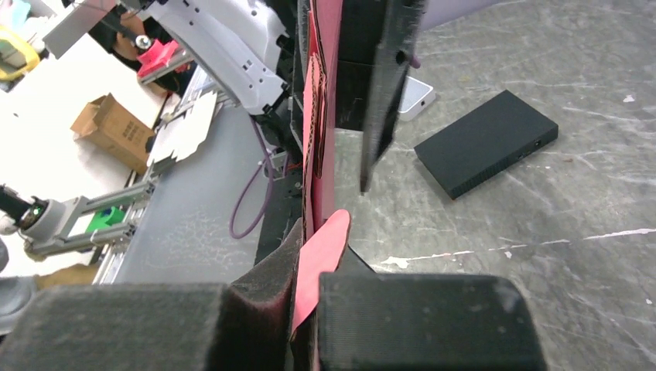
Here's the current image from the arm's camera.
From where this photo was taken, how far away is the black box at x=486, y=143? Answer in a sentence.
The depth at the black box at x=486, y=143 is 45.4cm.
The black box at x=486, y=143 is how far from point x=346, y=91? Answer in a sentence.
The distance from point x=346, y=91 to the black box at x=486, y=143 is 29.5cm.
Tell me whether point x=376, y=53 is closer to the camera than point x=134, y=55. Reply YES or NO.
YES
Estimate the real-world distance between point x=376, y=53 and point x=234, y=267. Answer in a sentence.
Going straight from point x=376, y=53 to point x=234, y=267 covers 46.3cm.
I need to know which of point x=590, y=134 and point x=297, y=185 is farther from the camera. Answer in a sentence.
Comparing point x=590, y=134 with point x=297, y=185, the object at greater depth is point x=297, y=185.
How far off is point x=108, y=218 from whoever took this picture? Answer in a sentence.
From the viewpoint of this photo, point x=108, y=218 is 84.7cm away.
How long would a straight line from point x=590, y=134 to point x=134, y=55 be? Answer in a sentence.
The segment joining point x=590, y=134 and point x=134, y=55 has a length of 152.7cm.
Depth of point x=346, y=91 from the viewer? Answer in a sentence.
Relative to the camera, point x=346, y=91 sits at a depth of 23.5cm.
